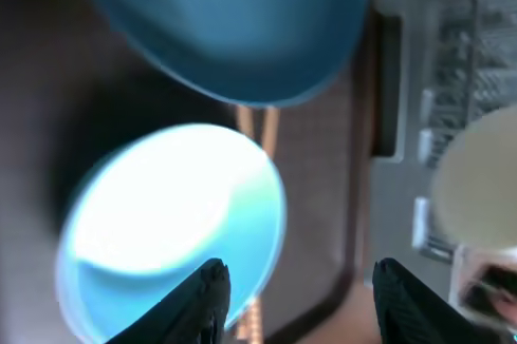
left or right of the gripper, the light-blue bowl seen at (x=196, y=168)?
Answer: Going by the photo, left.
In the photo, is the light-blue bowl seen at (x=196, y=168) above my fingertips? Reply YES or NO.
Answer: YES.
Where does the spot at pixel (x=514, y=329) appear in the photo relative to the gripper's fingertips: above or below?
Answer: In the photo, the spot at pixel (x=514, y=329) is below the gripper's fingertips.
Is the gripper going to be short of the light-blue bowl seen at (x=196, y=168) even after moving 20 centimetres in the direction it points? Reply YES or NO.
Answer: NO.
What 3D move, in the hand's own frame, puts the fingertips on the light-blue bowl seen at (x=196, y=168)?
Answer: Move the gripper 6.4 centimetres left, 3.0 centimetres down and 11.8 centimetres forward.
